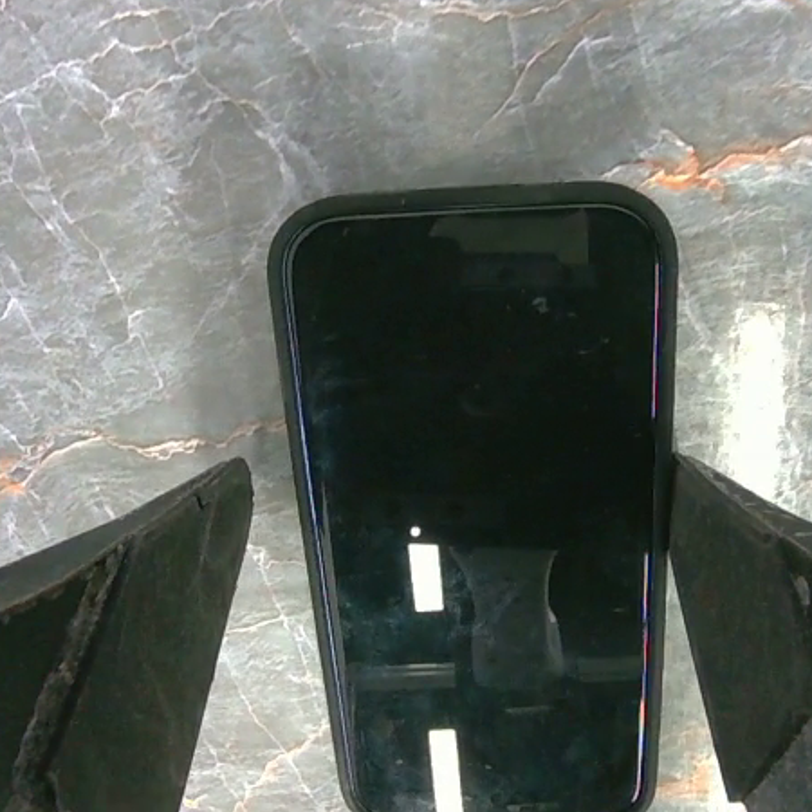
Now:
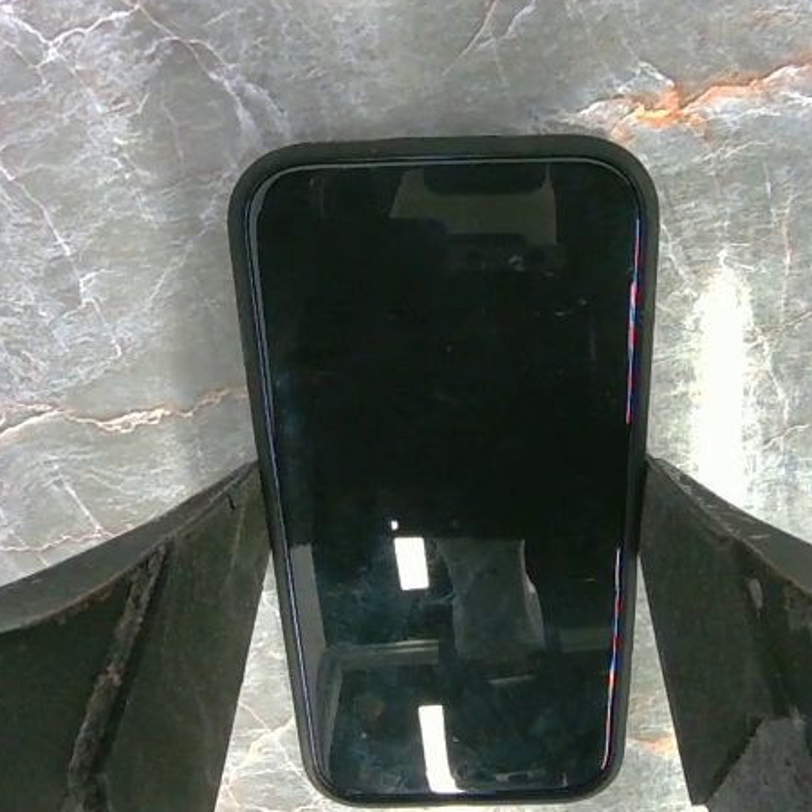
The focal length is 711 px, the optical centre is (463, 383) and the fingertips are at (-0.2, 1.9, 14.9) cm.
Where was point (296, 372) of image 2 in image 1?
[332, 409]
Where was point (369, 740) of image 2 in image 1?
[404, 766]
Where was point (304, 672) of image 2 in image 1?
[340, 695]
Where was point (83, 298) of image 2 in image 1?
[131, 333]
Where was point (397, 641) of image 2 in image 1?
[411, 664]
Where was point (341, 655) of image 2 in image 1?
[357, 676]
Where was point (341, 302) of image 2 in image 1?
[370, 347]
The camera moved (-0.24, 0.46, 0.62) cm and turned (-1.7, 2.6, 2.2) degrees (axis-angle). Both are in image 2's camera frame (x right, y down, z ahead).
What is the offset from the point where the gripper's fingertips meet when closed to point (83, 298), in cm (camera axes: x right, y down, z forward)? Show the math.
Match in image 1: (131, 333)
Lens distortion: small
Corrected for the turn = (131, 333) rotated by (1.7, -2.6, -2.2) degrees = (88, 324)
Parallax in y = 324 − 298 = 26 px
Pixels from centre = 324 − 383 = -59 px
Depth = (focal length × move down − pixels from centre × move ahead) / parallax = (711 × 0.46 − (-59) × 0.62) / 26 = (327.06 − (-36.58)) / 26 = 363.64 / 26 = 14.0 cm
Right of the camera = (x − centre x) × depth / focal length = (83 − 463) × 14.0 / 711 = -7.5 cm
Down from the camera = (y − centre y) × depth / focal length = (298 − 383) × 14.0 / 711 = -1.7 cm
Offset = (right, down, depth) − fingertips = (-7.5, -1.7, 14.0) − (-0.2, 1.9, 14.9) = (-7.3, -3.6, -0.9) cm
If I closed now, would that point be between the fingertips? no
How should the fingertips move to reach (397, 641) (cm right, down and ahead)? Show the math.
Match in image 1: (411, 664)
Lens distortion: small
Corrected for the turn = (411, 664) rotated by (1.7, -2.6, -2.2) degrees = (390, 643)
Parallax in x = 390 − 397 = -7 px, too small to triangulate
Estimated depth ≈ 15.7 cm
Right of the camera = (x − centre x) × depth / focal length = (397 − 463) × 15.7 / 711 = -1.5 cm
Down from the camera = (y − centre y) × depth / focal length = (641 − 383) × 15.7 / 711 = 5.7 cm
Offset = (right, down, depth) − fingertips = (-1.5, 5.7, 15.7) − (-0.2, 1.9, 14.9) = (-1.3, 3.8, 0.8) cm
If I closed now, would that point be between the fingertips? no
